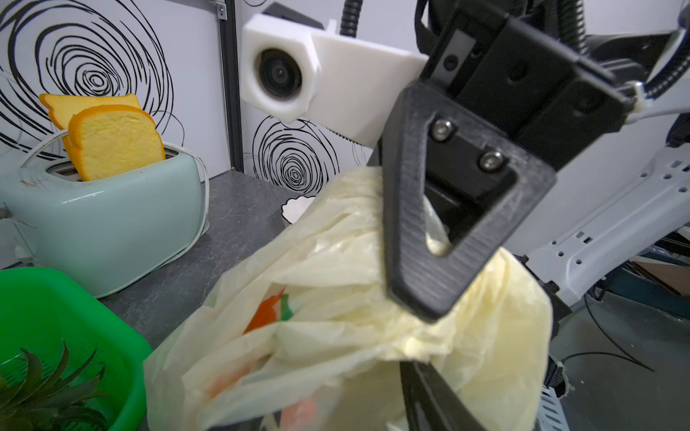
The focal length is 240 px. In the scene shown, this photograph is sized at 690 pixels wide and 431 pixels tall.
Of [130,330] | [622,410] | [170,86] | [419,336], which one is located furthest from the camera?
[170,86]

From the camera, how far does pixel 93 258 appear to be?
1.046 feet

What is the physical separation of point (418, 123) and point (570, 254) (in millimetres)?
339

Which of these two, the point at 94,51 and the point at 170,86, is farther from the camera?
the point at 170,86

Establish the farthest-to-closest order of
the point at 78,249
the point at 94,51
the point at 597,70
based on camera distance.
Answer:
the point at 94,51, the point at 78,249, the point at 597,70

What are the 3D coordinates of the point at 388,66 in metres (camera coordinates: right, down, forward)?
(0.021, -0.066, 0.112)

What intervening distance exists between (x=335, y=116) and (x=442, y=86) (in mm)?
53

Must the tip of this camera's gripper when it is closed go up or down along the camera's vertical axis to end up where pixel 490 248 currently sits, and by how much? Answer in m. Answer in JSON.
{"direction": "up", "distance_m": 0.042}

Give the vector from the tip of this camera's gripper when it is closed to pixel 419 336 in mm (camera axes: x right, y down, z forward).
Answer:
(19, -22, -34)

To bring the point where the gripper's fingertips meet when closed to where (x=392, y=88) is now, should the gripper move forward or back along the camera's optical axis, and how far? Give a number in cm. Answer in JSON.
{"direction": "forward", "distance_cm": 2.3}

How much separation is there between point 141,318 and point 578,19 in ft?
1.692

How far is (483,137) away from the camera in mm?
89

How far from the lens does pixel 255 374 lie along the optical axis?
0.068m

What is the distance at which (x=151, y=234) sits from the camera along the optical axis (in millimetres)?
380

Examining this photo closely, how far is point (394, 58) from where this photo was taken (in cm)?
11.1

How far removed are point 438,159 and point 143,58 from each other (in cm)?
68.5

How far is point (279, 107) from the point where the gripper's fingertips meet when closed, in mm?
108

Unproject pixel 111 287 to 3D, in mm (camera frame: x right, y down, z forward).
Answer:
(-334, 94, 346)

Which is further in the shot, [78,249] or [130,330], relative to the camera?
[78,249]

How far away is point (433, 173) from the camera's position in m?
0.098

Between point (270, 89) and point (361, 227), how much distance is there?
0.082 metres

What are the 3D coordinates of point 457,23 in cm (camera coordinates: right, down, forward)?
(4.4, -7.0, 9.2)

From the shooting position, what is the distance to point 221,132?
29.18 inches

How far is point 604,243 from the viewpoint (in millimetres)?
282

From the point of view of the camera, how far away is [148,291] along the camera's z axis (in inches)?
15.16

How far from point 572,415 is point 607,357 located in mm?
169
